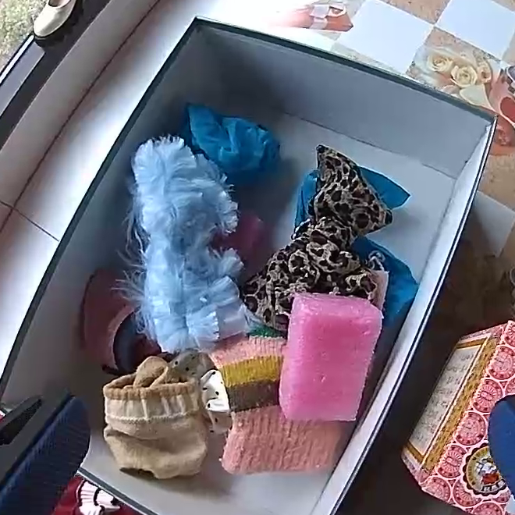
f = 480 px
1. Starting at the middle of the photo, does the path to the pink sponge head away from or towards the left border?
away from
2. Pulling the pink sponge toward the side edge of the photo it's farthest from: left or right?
left
